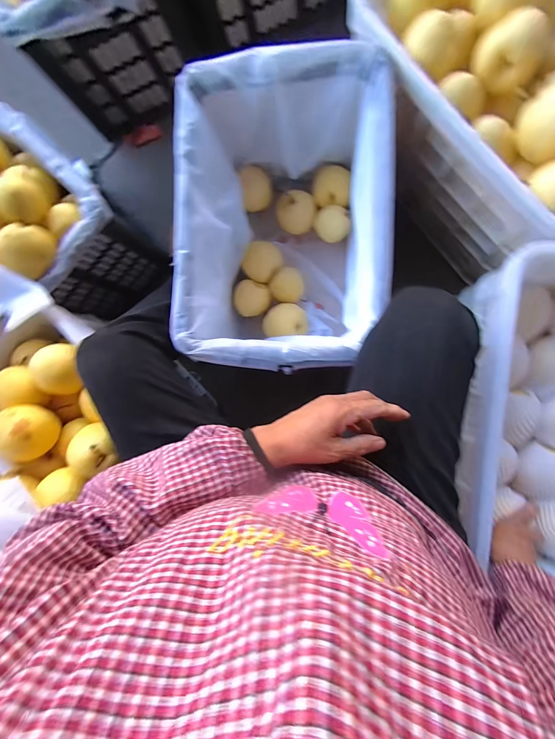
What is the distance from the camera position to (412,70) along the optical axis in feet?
1.473

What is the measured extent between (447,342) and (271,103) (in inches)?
20.31

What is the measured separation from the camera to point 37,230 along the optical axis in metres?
0.546

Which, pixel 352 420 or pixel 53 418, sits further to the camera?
pixel 53 418

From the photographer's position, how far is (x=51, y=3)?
57.1 cm

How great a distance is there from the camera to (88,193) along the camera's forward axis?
0.569 m

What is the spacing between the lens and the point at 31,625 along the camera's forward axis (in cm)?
15.5

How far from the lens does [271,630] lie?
13.2cm

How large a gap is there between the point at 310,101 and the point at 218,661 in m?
0.726

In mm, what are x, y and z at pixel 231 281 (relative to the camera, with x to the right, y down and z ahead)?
(-103, -196, 683)

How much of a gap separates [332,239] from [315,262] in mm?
63

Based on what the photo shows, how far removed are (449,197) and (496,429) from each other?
424mm

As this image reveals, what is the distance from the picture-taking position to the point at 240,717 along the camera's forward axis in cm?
11.1

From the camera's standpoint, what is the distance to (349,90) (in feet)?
1.687

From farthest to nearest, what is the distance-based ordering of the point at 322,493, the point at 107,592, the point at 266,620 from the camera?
the point at 322,493, the point at 107,592, the point at 266,620

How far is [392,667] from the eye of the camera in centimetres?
12.4

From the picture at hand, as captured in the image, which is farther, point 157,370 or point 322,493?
point 157,370

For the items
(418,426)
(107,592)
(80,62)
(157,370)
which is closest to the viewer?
(107,592)

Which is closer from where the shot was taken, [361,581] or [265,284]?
[361,581]

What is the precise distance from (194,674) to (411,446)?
0.308 metres

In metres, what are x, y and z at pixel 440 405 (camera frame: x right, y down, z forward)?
(0.195, 0.043, 0.369)

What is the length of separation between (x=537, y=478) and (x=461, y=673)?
0.575m

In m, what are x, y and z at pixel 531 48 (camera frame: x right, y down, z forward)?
(0.358, -0.453, 0.433)
